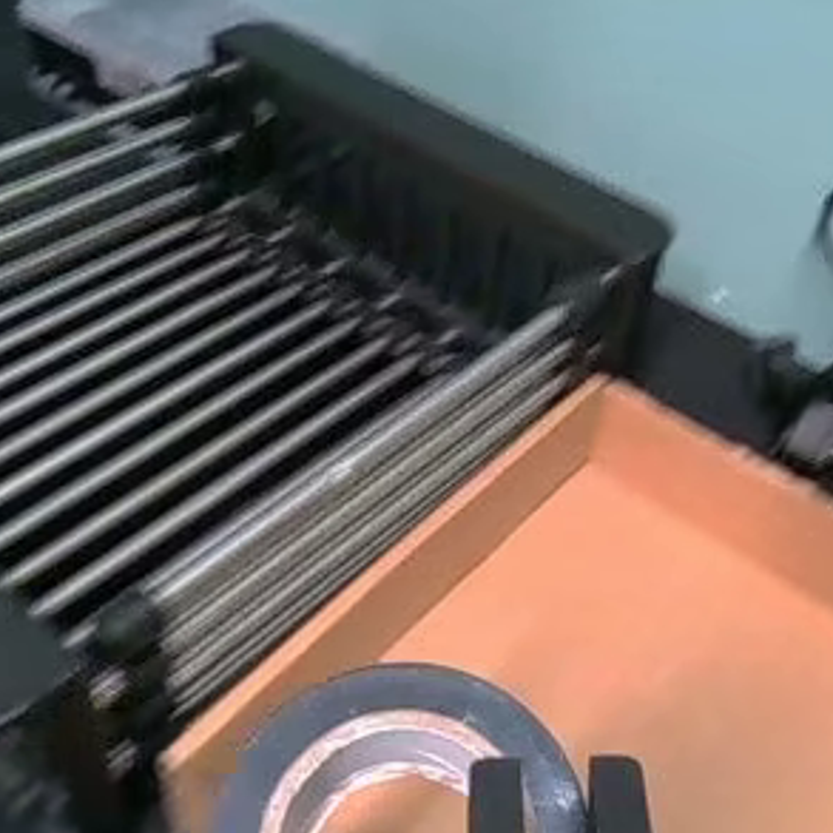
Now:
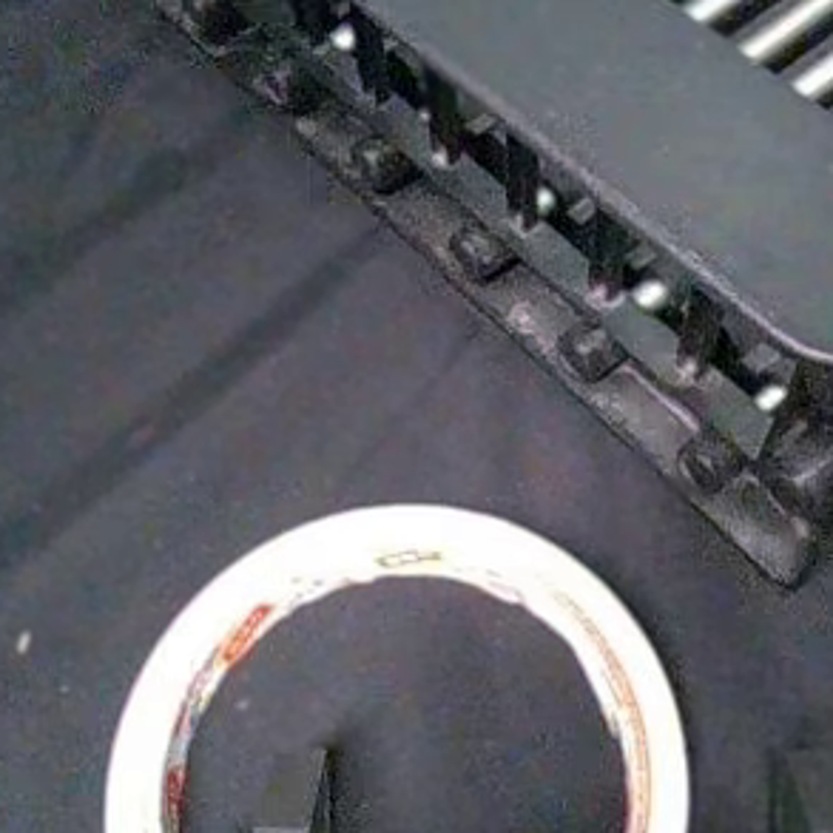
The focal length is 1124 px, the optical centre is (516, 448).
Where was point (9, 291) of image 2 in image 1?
out of view
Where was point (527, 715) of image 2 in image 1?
out of view
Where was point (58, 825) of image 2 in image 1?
out of view
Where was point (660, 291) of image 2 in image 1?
hidden
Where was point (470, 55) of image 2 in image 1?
out of view
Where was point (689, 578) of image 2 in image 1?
out of view
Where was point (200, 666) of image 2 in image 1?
out of view
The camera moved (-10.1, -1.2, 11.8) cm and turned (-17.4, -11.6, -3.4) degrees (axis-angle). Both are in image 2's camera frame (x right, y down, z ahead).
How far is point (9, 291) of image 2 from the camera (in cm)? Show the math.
Match in image 1: out of view, so can't triangulate
Estimated depth ~ 24.0 cm
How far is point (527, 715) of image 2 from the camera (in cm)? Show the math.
Match in image 1: out of view, so can't triangulate
Estimated depth ~ 19.4 cm
